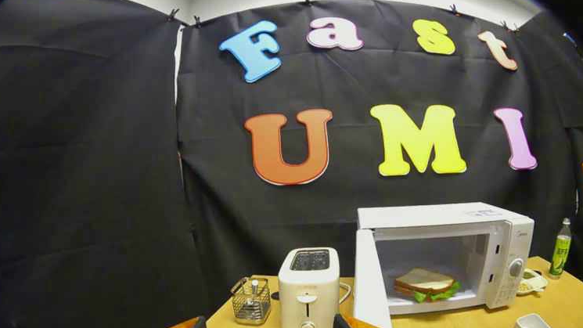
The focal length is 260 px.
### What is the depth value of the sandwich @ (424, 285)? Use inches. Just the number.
16.5

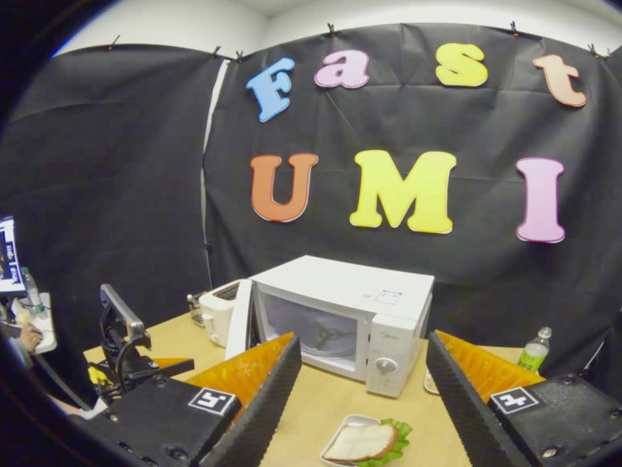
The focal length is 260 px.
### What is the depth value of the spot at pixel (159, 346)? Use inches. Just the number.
24.1

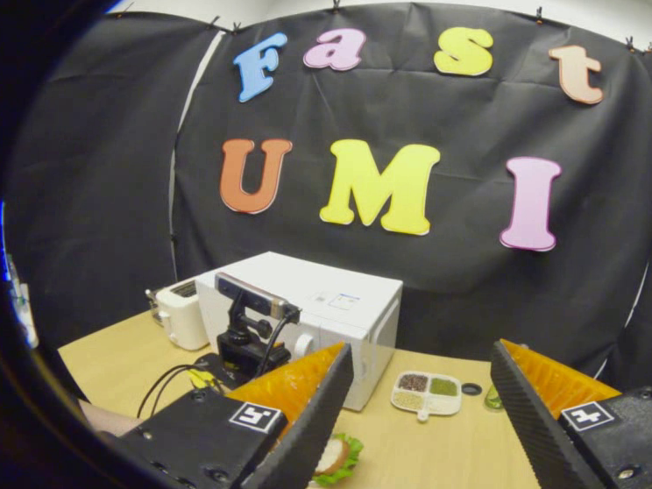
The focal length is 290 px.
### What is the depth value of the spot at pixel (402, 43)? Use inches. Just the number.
28.1

